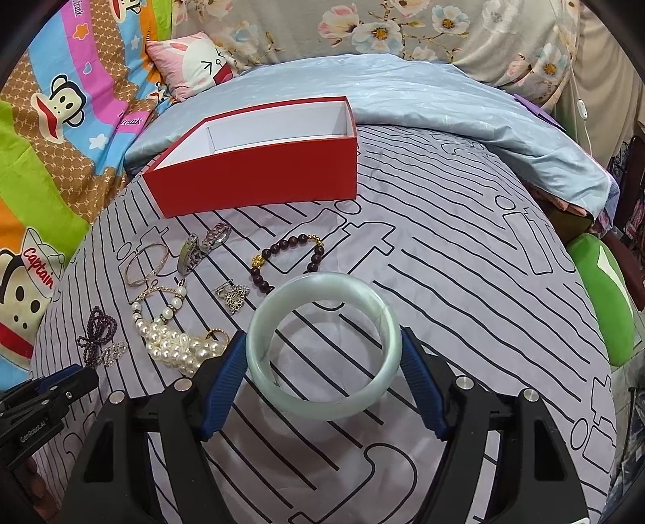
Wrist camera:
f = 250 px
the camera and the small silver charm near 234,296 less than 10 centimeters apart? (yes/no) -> No.
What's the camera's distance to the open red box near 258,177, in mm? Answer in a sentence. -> The open red box near 258,177 has a depth from the camera of 215 millimeters.
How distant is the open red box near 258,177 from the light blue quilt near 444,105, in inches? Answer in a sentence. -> As the crow flies, the light blue quilt near 444,105 to the open red box near 258,177 is 16.4 inches.
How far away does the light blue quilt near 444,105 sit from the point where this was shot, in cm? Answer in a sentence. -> The estimated depth of the light blue quilt near 444,105 from the camera is 37.3 centimeters.
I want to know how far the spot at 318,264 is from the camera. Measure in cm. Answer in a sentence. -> The spot at 318,264 has a depth from the camera of 19.1 centimeters.
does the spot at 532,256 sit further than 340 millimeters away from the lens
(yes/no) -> No.
